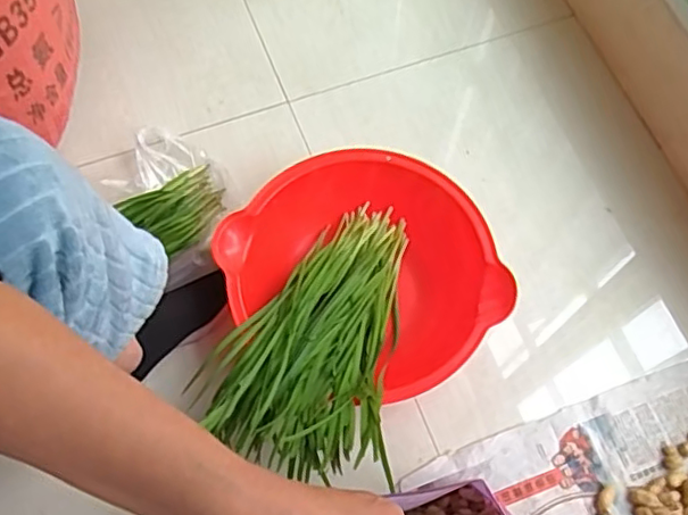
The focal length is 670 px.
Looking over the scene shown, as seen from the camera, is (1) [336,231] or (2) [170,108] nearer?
(1) [336,231]

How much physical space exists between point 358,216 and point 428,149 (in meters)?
0.160

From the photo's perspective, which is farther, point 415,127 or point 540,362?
point 415,127

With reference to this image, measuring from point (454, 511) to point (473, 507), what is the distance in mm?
23

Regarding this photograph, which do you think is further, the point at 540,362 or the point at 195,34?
the point at 195,34

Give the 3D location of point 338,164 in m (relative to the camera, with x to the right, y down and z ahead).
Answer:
(-0.006, -0.111, 0.802)

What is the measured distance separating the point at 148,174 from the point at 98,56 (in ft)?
0.715

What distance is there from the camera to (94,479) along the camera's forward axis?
0.948 ft

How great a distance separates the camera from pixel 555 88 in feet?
3.176

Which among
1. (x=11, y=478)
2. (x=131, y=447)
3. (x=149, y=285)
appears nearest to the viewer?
(x=131, y=447)

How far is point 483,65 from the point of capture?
0.959 metres

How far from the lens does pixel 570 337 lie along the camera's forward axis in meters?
0.806

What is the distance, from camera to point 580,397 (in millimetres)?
774

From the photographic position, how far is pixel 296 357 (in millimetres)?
688

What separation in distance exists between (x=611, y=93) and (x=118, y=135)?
27.52 inches

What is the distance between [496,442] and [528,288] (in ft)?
0.653

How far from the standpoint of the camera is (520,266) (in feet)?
2.758

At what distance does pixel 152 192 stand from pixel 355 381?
0.361m

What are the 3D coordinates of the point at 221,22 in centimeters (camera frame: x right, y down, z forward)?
(-17.7, -33.9, 98.4)

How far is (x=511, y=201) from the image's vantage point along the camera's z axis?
892mm

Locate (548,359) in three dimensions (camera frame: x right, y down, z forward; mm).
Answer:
(246, 123, 792)

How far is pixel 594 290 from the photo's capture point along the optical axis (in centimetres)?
83.5

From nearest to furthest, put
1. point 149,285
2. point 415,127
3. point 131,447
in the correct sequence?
point 131,447 < point 149,285 < point 415,127
